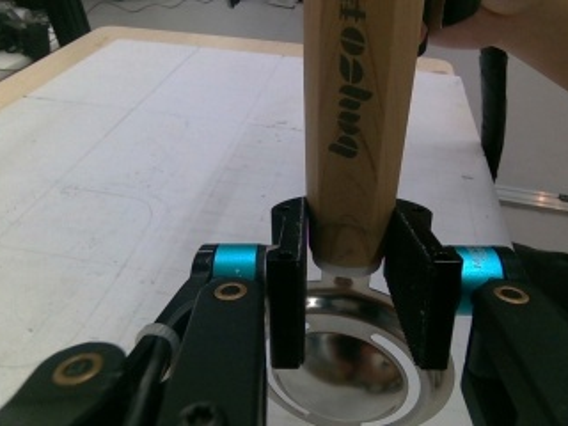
Could you work out the distance between the spot at pixel (68, 155) and the handle @ (361, 134)? I need it in mm. -> 362
Could you work out the distance between the spot at pixel (233, 295) and the spot at pixel (556, 231)? I need it in mm. -> 1490
Could you work out the distance between the spot at pixel (164, 153) and the spot at pixel (345, 370)? I need it in mm. -> 311
